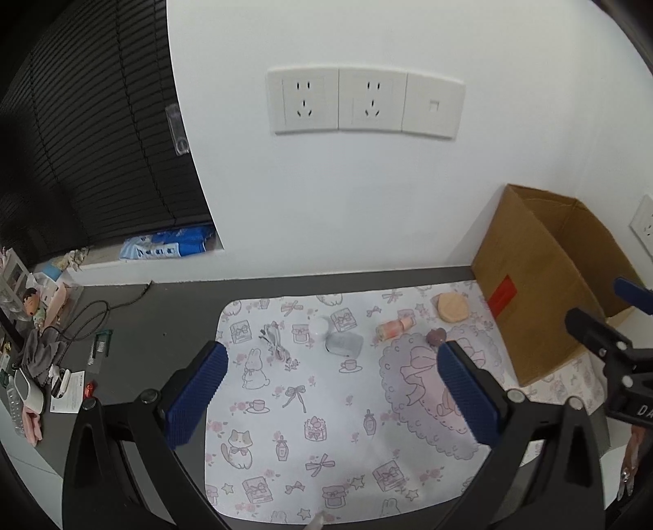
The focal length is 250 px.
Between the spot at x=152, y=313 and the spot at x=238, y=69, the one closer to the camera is the spot at x=238, y=69.
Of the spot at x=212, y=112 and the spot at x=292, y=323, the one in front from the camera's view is the spot at x=212, y=112.
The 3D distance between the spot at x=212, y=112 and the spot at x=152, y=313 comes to 41.7 cm.
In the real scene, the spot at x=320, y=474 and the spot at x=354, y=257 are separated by 37.5 cm, point to point.
